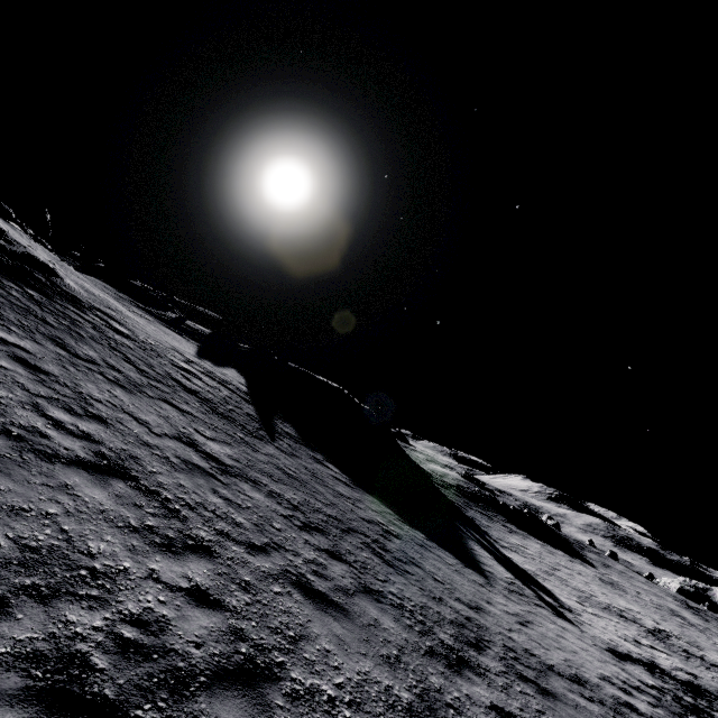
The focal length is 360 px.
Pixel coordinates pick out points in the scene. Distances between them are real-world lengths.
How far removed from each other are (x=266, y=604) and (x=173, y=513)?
226 cm

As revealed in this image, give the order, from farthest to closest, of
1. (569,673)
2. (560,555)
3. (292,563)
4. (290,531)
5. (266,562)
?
(560,555) → (569,673) → (290,531) → (292,563) → (266,562)

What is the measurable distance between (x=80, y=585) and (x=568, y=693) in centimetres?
1081

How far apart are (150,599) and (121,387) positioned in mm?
7850

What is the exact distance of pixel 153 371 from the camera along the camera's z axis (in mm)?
14117

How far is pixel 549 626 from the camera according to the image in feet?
42.4

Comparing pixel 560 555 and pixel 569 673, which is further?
pixel 560 555

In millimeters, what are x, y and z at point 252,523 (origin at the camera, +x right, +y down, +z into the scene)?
(-2258, 3500, 7645)

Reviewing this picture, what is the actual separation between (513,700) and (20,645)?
27.1 feet

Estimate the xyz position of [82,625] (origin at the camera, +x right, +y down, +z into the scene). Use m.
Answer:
(-2.80, 2.70, 3.64)

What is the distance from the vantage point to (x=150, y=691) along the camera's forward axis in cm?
344

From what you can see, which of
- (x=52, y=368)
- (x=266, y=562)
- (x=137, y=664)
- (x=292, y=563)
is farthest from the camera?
(x=52, y=368)

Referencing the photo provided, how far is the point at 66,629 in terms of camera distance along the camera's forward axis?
351cm

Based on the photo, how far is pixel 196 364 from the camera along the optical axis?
21.5 metres

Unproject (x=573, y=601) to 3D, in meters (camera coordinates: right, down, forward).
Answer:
(11.61, 13.13, 19.41)

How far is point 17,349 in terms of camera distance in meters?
8.78

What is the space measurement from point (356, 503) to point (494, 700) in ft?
25.3

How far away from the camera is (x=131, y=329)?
19.7 meters

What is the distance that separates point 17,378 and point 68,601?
5888 mm

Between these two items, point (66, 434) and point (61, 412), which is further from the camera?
point (61, 412)

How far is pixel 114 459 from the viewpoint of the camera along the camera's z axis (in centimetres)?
680

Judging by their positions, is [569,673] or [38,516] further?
[569,673]

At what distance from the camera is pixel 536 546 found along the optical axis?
35312mm
